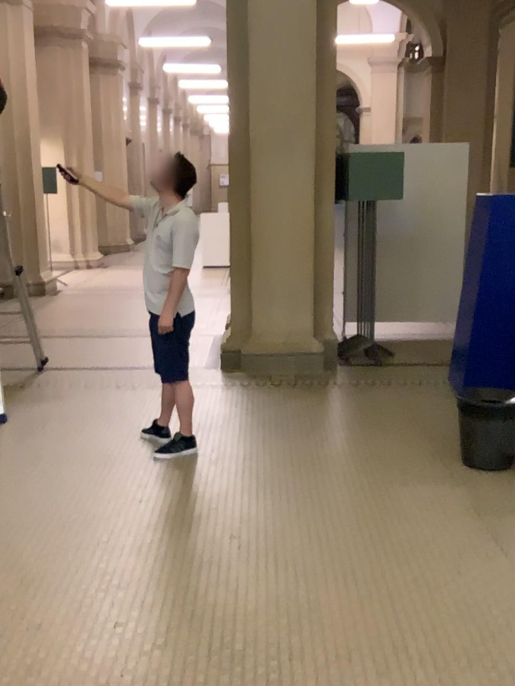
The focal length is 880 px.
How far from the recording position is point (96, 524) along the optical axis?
4.05m

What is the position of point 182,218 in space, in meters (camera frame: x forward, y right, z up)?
(4.85, -0.41, 0.69)

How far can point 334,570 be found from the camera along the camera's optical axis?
3556mm

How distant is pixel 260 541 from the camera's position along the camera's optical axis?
386 cm

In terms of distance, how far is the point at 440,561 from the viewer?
11.8ft

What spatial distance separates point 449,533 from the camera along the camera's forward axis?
3913 millimetres

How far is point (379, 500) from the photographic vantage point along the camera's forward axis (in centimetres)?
434

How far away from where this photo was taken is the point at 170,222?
4848 millimetres

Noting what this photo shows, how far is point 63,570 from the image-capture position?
3.57 metres

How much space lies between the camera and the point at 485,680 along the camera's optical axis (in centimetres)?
273
